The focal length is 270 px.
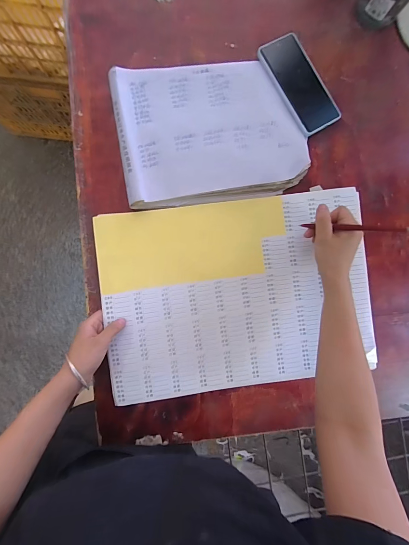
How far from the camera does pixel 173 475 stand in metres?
0.270

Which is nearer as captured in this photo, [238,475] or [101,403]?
[238,475]

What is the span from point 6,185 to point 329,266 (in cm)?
137.8

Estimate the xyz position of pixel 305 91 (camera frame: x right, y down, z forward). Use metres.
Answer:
(0.172, -0.308, 0.455)

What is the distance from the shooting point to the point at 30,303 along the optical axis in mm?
1197

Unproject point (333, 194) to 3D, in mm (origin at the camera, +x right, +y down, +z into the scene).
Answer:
(222, -134, 461)

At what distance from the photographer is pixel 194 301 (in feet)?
1.470

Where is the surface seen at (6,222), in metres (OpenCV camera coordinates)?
(-0.890, -0.222, 1.195)

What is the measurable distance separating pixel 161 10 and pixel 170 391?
634 millimetres

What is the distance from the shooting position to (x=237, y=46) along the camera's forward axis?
457 millimetres

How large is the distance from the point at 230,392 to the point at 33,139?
1340mm

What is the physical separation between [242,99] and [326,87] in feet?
0.508

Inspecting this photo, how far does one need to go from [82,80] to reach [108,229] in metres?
0.248

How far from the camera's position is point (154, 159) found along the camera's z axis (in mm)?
428

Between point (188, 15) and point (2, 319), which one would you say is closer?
point (188, 15)

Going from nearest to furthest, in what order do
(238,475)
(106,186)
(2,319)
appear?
(238,475) → (106,186) → (2,319)

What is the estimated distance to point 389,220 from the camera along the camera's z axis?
1.531 feet

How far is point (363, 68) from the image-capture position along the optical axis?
1.554ft

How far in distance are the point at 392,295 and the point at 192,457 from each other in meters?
0.425

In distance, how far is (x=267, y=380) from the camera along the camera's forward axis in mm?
451

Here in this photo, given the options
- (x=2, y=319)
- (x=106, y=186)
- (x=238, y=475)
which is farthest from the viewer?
(x=2, y=319)

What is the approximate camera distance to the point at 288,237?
455 millimetres
